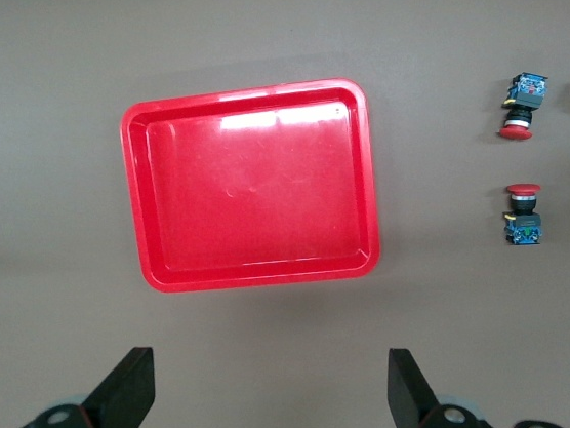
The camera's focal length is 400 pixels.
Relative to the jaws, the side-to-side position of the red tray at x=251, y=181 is 54mm left.
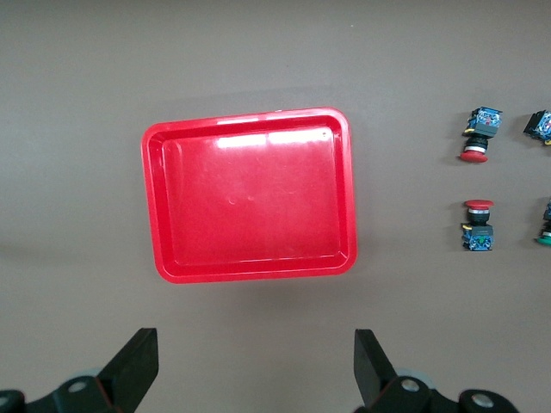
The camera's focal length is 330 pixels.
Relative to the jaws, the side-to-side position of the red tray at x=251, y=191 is 34mm left.
